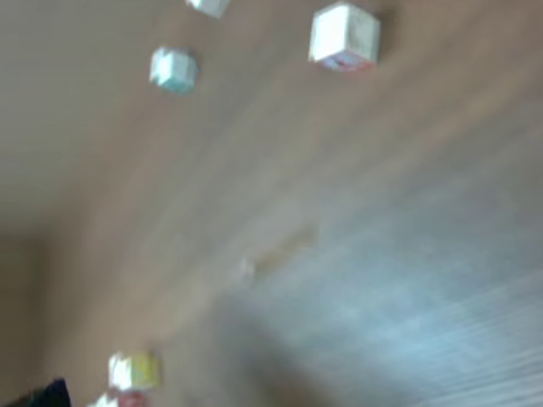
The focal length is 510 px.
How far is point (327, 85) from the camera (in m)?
0.370
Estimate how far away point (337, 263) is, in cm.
33.8
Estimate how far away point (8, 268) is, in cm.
97.4
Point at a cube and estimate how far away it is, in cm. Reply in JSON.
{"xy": [345, 25], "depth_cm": 31.9}
